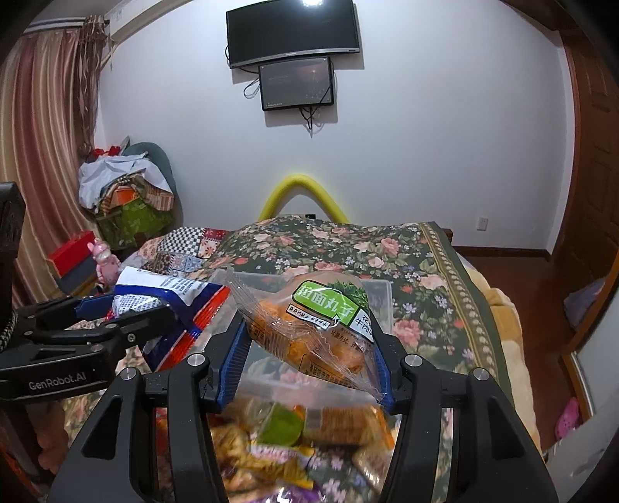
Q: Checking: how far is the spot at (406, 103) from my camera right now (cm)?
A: Around 103.7 centimeters.
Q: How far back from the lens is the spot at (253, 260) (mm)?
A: Around 502 millimeters.
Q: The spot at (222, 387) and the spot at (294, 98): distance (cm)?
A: Around 133.7 centimeters.
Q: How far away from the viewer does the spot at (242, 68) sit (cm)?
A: Around 105.7 centimeters.
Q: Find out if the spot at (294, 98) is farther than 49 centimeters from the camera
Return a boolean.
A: True
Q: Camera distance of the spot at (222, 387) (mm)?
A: Around 64 millimeters.
